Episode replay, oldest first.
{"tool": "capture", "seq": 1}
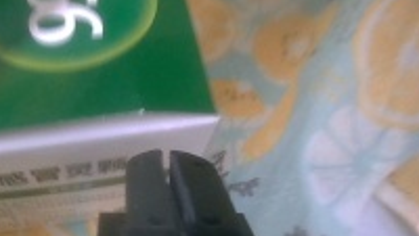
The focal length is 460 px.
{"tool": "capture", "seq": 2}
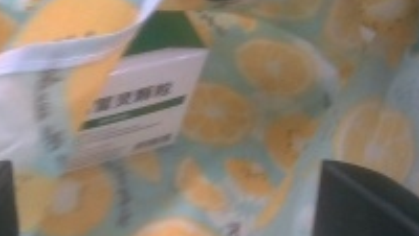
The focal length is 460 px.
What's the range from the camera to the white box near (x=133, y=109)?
208 mm
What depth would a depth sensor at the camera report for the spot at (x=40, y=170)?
126 mm
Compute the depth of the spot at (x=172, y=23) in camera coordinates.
197 mm
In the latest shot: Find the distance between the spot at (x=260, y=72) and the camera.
304 mm
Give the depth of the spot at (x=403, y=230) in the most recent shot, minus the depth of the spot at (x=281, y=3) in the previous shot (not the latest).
-165 mm
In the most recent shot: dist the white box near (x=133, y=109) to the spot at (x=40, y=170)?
85 mm
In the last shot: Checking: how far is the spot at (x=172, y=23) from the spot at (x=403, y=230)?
141 mm
